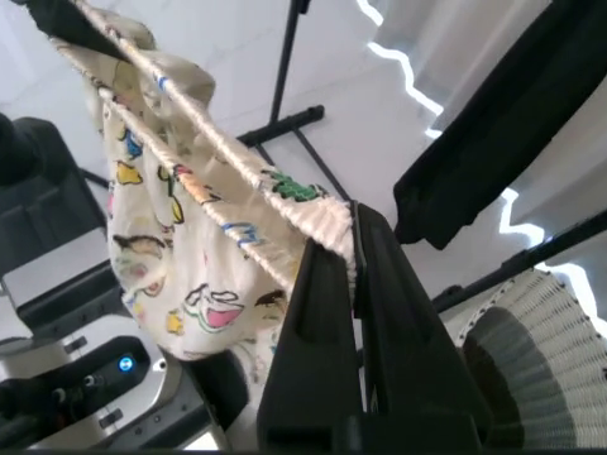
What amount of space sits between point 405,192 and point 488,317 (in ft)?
1.13

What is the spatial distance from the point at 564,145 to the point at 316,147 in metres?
0.71

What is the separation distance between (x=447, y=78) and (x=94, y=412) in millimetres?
1319

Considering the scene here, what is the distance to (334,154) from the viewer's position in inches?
51.78

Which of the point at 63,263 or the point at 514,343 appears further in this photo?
the point at 514,343

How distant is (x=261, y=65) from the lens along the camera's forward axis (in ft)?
4.57

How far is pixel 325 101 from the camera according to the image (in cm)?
139.3

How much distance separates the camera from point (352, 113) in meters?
1.39

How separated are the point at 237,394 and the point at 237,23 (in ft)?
4.11

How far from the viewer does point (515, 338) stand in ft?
2.89

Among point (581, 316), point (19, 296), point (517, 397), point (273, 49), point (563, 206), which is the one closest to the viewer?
point (19, 296)

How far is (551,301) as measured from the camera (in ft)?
2.58

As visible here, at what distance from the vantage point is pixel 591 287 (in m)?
1.19

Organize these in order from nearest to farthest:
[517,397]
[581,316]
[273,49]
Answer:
[581,316] < [517,397] < [273,49]

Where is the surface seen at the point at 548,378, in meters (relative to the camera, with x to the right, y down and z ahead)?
(0.504, 0.311, 0.820)

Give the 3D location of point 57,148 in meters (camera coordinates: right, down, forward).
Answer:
(-0.366, -0.118, 0.611)

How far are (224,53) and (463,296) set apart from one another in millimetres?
1091

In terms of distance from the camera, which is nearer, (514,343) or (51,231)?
(51,231)

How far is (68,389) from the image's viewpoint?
19.62 inches

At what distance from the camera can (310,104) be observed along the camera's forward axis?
137.8 centimetres

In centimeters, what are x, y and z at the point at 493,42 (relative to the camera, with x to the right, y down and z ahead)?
(53.6, -52.2, 112.6)

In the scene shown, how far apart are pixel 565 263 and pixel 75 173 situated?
1291mm

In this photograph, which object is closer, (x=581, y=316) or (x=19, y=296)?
(x=19, y=296)
